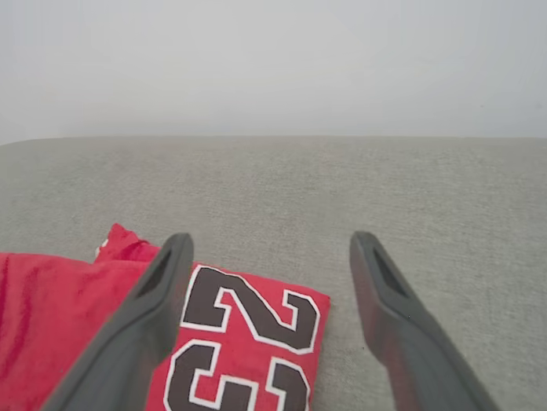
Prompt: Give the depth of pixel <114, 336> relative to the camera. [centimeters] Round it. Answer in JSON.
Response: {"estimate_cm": 8}

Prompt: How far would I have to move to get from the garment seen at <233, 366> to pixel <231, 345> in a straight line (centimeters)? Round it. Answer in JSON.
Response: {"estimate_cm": 1}

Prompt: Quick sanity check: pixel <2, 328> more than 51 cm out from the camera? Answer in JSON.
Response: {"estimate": false}

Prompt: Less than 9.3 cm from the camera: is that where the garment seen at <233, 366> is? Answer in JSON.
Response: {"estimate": false}

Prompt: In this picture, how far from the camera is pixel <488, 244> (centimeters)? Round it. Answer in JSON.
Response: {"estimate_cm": 29}

